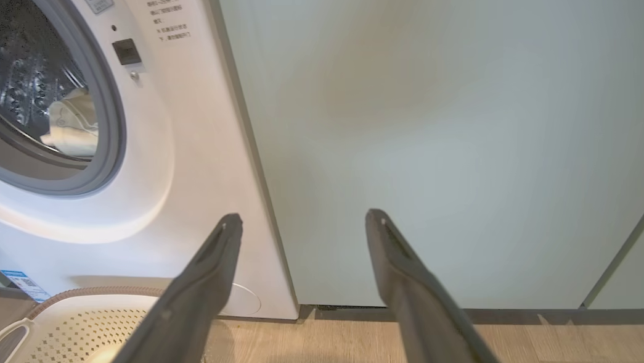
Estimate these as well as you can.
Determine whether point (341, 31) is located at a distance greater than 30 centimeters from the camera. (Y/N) N
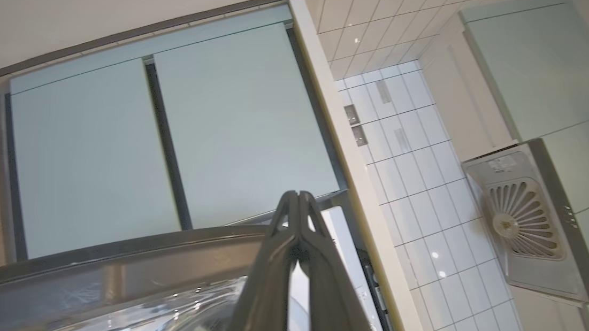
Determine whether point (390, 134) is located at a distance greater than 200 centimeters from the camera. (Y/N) N
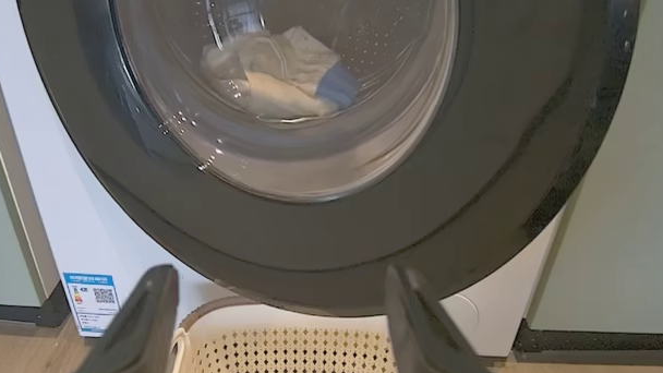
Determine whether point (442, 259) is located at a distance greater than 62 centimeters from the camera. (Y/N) N
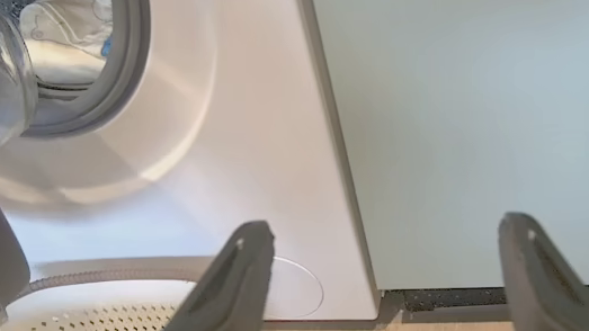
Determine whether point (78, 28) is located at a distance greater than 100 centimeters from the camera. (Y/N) N
